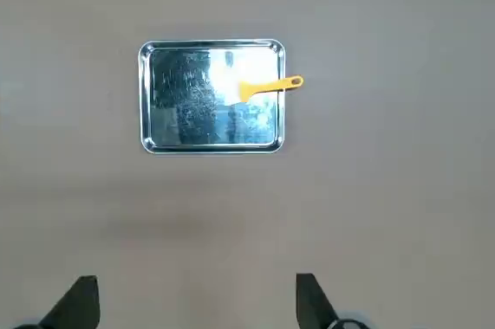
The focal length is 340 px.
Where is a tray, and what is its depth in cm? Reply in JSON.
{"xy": [199, 109], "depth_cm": 63.5}
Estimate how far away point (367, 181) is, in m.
0.64
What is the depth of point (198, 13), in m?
0.61
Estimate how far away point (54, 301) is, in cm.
69.6
